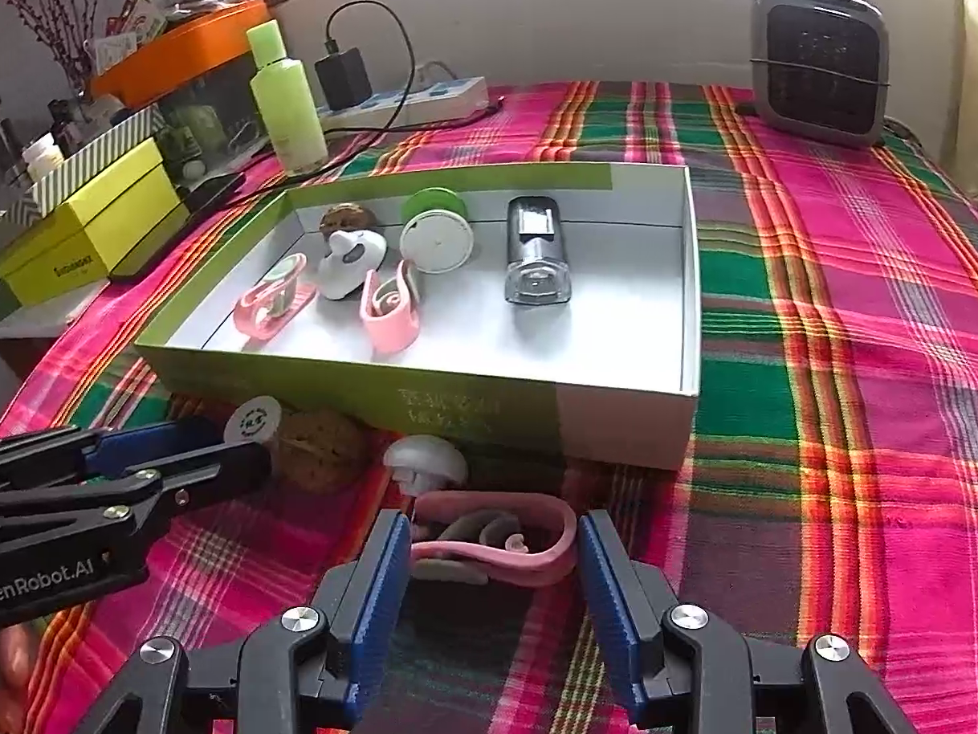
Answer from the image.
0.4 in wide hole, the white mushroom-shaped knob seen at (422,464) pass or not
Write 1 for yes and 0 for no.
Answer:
0
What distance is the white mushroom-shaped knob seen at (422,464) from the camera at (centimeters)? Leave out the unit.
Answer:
14.4
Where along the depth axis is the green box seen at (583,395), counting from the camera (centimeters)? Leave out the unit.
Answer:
12.9
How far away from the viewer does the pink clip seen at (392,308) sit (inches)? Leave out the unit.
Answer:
8.0
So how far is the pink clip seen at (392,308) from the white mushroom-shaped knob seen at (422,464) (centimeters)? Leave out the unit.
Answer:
8.4
